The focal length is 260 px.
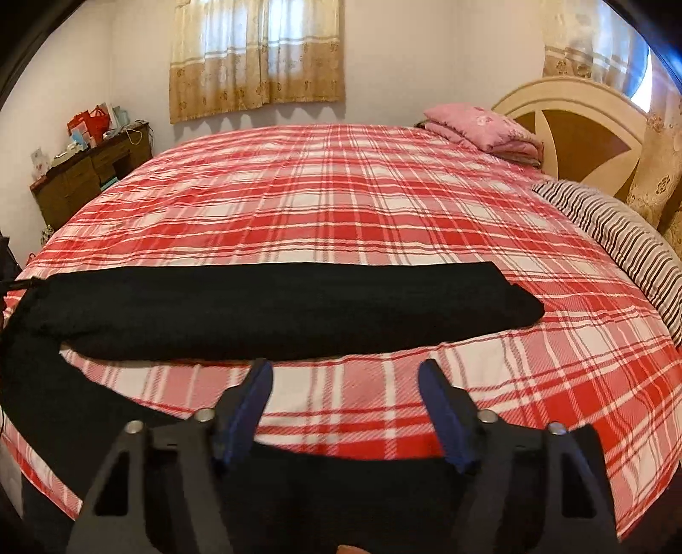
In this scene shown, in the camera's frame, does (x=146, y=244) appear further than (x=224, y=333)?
Yes

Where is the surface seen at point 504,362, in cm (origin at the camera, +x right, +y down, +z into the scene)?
(13.0, 5.5, 17.8)

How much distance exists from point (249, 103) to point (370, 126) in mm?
1136

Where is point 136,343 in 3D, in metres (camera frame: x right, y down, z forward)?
(-0.197, 0.048, 0.190)

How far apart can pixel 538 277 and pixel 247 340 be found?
36.0 cm

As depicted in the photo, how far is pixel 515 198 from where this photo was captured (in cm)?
49.8

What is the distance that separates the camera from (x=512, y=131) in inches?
29.24

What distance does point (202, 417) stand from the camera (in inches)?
2.78

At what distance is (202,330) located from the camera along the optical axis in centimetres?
20.6

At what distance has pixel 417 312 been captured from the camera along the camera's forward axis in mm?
225

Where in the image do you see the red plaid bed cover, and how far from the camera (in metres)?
(341,204), 0.404 metres

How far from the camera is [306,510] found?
0.113 m

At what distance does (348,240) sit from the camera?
1.084 ft

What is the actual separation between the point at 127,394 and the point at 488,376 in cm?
30.9

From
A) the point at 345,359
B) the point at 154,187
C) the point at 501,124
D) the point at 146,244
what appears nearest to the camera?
the point at 345,359

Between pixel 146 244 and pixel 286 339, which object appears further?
pixel 146 244

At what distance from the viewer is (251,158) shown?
0.630 m

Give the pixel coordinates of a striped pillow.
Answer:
(614, 238)

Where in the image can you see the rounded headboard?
(575, 124)

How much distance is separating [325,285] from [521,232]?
14.56 inches

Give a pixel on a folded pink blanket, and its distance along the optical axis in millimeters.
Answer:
(481, 132), 788 millimeters
